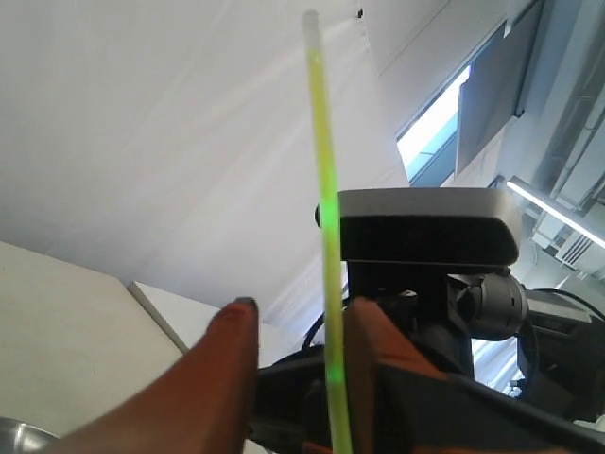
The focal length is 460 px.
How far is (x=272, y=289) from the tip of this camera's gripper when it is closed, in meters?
1.66

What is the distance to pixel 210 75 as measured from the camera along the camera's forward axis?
1.00 metres

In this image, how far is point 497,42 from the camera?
2619 mm

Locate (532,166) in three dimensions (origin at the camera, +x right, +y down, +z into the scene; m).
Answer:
(2.132, -0.361, 4.323)

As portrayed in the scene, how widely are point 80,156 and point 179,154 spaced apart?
0.722 ft

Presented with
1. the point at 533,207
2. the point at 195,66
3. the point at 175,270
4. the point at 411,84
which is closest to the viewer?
the point at 195,66

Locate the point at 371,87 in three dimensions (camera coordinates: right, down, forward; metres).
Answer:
(0.228, -0.388, 1.524)

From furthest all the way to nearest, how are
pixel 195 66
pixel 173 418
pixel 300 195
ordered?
pixel 300 195
pixel 195 66
pixel 173 418

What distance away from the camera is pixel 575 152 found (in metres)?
4.38

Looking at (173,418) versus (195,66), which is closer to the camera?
(173,418)

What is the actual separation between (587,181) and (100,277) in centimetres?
471.3

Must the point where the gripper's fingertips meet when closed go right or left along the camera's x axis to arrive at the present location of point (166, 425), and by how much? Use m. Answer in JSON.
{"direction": "left", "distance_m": 0.020}

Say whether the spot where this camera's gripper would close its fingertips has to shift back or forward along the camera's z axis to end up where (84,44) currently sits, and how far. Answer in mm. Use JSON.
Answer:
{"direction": "forward", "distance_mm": 656}

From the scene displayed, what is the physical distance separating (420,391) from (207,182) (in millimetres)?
1126

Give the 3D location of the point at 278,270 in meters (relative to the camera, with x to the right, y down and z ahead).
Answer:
(-0.084, 0.237, 1.700)

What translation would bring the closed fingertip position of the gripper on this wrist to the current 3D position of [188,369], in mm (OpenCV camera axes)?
(-21, -4, -39)

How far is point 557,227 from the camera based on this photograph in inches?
203.47

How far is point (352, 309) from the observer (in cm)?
11.0

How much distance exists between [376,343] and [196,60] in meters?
0.95

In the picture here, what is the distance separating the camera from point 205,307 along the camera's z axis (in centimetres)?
144.2

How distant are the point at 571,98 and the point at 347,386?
13.300ft

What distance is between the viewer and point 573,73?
3.31 m

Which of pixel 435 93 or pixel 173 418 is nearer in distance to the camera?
pixel 173 418

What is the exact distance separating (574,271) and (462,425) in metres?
6.07

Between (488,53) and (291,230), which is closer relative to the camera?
(291,230)

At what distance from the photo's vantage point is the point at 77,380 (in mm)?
635

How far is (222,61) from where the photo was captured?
100.4 centimetres
